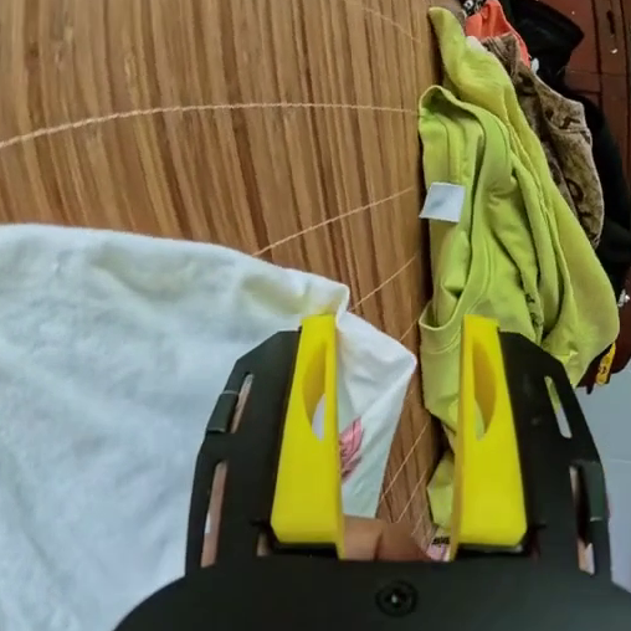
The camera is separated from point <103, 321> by 106mm.
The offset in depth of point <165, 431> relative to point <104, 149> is 23mm.
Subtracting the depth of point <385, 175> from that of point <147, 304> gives -143mm.
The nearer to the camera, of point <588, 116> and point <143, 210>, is point <143, 210>.
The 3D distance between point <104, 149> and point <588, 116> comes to 607mm.
